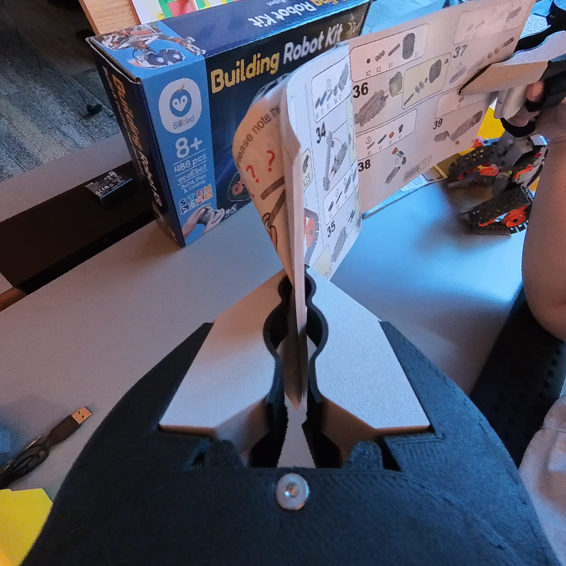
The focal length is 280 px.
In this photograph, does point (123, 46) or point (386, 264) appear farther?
point (386, 264)

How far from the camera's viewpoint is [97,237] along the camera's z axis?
0.405 metres

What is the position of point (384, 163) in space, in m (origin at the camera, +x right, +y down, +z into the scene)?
(0.096, -0.111, 0.265)

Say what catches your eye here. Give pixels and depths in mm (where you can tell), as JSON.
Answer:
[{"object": "open instruction booklet", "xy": [401, 112], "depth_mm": 241}, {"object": "blue kit box", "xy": [240, 103], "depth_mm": 303}, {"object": "USB cable", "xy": [62, 428]}, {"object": "grey table", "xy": [110, 322], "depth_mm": 354}]

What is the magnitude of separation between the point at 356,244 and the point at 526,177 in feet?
1.007

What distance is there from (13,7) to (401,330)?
2791 mm

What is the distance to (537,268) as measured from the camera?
38.3 centimetres

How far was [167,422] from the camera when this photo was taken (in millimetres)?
66

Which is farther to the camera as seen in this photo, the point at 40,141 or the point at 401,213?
the point at 40,141

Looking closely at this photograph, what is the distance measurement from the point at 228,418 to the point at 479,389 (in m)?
0.422

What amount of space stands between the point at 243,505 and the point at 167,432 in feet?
0.086

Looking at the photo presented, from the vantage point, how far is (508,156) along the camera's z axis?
0.434 metres

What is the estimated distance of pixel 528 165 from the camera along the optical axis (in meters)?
0.424

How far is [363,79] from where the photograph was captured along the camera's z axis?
209 millimetres

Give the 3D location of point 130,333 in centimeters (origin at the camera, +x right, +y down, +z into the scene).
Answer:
(-18.3, 6.2, 35.1)

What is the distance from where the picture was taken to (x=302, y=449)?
31.3 centimetres

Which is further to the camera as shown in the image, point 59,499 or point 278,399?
point 278,399

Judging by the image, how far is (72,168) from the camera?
0.453 metres
